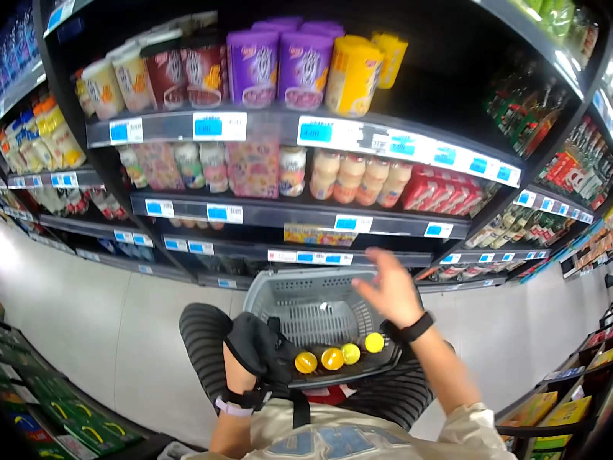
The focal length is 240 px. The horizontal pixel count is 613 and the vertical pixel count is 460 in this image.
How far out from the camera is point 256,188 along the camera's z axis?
457 millimetres

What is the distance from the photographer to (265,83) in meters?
0.248

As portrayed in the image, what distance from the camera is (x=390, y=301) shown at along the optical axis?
327mm

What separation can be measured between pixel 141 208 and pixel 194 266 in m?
0.458

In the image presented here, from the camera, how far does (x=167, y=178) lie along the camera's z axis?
436mm

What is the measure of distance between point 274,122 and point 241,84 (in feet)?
0.262

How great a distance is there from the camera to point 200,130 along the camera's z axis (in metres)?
0.282

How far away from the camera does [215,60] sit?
0.218 metres

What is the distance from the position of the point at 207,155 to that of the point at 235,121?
0.442ft

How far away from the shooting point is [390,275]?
0.344 meters

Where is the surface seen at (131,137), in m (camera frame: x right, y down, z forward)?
(-0.278, -0.141, 0.273)

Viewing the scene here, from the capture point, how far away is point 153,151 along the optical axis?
361mm

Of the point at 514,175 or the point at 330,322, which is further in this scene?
the point at 330,322

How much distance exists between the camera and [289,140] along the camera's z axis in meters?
0.350

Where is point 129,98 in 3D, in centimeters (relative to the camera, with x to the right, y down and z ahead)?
(-27.4, -19.6, 24.0)

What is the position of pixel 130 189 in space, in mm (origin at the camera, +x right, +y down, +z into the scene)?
(-430, -91, 447)

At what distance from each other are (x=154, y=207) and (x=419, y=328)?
0.575 meters

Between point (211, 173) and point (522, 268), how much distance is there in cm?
167.0

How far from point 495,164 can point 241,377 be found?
1.797 ft
